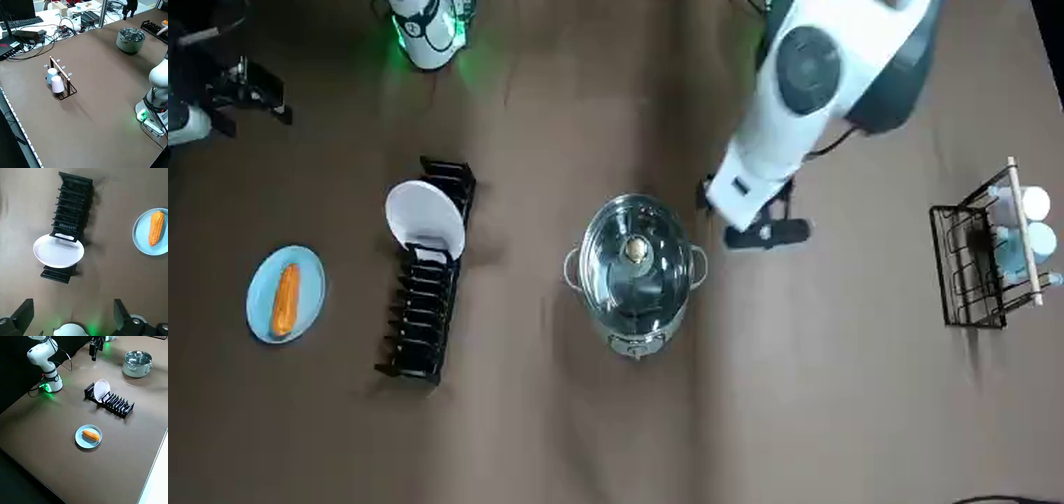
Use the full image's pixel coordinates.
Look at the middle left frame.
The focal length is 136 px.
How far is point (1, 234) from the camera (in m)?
0.605
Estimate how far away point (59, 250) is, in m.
0.523
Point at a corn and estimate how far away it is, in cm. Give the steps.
Position in the image: (155, 227)
Edge pixels: (154, 245), (158, 211)
Apparent size = √((158 − 154)² + (245 − 211)²) = 34 px
Real size ≈ 12.8 cm
Distance = focal length × real size / apparent size = 136 × 12.8 / 34 = 51.2 cm
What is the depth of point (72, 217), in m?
0.517
